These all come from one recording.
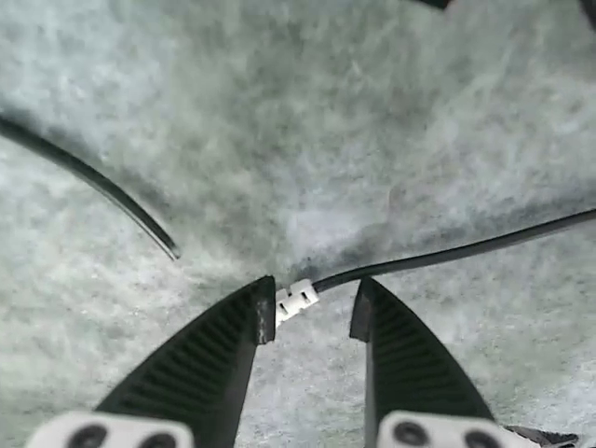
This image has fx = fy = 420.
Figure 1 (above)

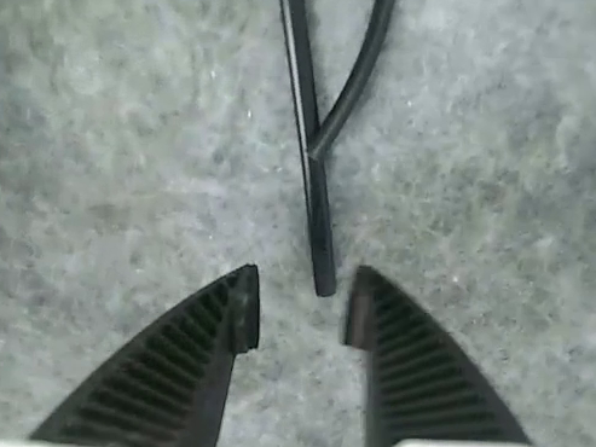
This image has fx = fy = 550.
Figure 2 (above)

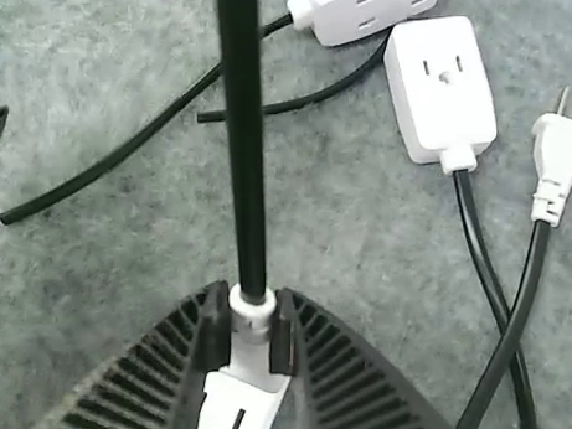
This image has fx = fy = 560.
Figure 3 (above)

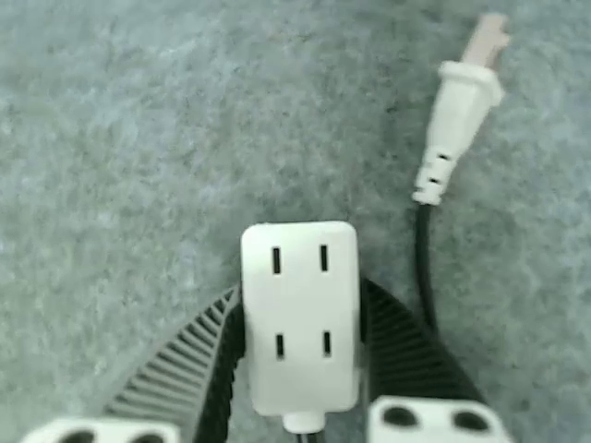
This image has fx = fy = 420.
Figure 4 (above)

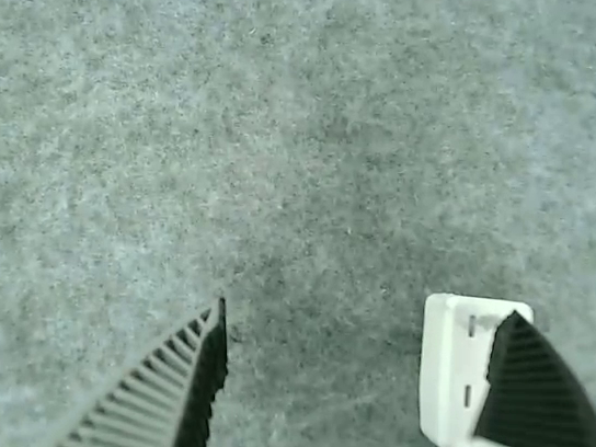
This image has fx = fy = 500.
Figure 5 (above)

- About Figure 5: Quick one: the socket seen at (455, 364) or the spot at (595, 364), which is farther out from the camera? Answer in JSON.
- {"answer": "spot at (595, 364)"}
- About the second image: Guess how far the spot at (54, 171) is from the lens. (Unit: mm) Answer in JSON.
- {"answer_mm": 134}
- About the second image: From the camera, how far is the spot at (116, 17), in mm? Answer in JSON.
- {"answer_mm": 128}
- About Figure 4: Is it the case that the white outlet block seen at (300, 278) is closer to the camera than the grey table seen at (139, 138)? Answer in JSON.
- {"answer": true}
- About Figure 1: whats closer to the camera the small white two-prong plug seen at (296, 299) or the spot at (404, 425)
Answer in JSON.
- {"answer": "spot at (404, 425)"}
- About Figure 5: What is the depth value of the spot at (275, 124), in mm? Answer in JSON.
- {"answer_mm": 178}
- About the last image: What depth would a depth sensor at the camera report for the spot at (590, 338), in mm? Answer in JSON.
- {"answer_mm": 175}
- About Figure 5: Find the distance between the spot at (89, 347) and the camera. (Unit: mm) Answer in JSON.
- {"answer_mm": 153}
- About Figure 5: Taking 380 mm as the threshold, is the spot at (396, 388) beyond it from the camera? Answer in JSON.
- {"answer": false}
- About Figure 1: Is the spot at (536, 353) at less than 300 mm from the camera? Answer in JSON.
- {"answer": true}
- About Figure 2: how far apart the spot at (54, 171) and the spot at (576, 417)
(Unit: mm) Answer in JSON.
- {"answer_mm": 156}
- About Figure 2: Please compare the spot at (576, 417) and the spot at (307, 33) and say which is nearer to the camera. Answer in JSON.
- {"answer": "spot at (307, 33)"}
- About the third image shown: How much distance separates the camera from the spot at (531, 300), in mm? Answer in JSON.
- {"answer_mm": 194}
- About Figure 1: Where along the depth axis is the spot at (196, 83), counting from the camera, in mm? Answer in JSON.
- {"answer_mm": 92}
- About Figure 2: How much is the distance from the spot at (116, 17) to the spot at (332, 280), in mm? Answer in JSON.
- {"answer_mm": 84}
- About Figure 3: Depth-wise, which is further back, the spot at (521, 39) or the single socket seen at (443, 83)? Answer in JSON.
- {"answer": "spot at (521, 39)"}
